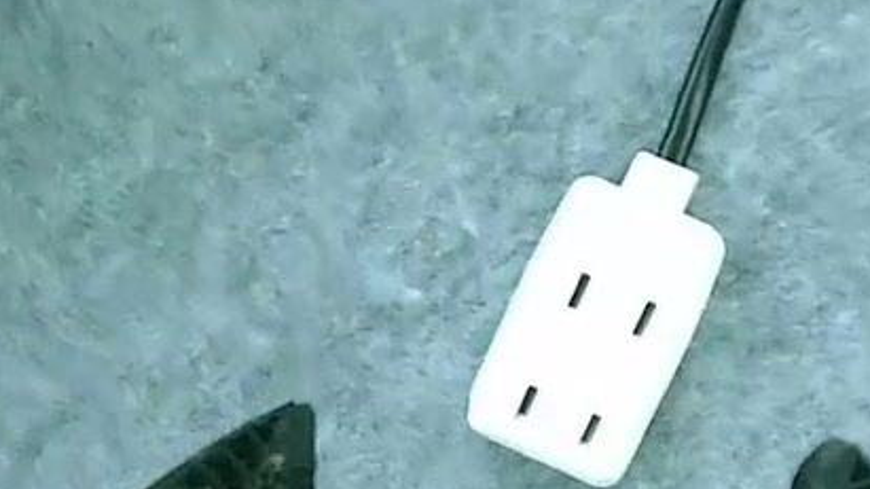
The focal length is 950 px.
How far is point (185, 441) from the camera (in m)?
0.215
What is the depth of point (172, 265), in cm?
20.8
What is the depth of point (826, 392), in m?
0.181
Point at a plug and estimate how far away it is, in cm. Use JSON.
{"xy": [600, 322], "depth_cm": 16.4}
